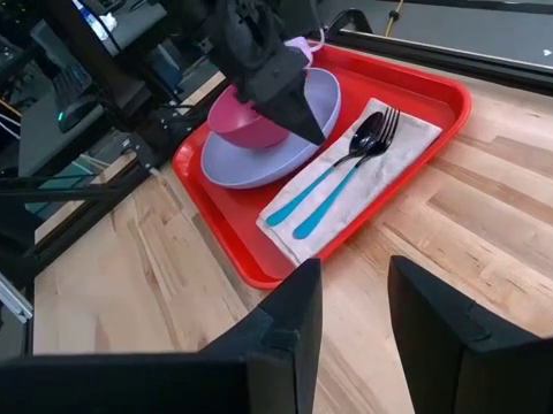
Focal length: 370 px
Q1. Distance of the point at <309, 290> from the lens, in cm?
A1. 8

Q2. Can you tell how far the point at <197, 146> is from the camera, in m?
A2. 0.71

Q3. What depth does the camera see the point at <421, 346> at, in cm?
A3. 8

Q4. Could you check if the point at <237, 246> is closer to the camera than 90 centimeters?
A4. yep

